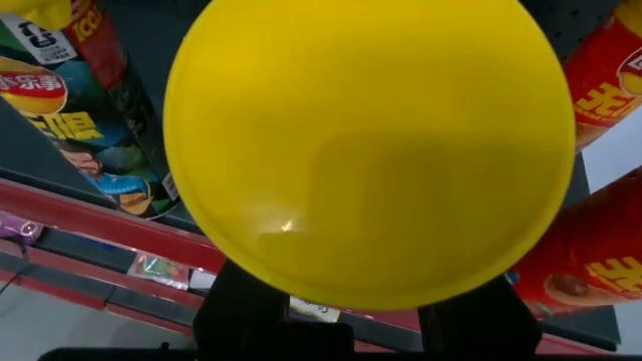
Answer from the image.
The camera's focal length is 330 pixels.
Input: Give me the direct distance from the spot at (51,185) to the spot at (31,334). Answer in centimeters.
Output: 116cm
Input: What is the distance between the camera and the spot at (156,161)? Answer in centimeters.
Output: 26cm
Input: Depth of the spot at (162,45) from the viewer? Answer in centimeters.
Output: 40cm
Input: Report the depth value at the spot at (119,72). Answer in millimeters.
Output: 192mm
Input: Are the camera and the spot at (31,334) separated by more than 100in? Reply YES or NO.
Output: NO
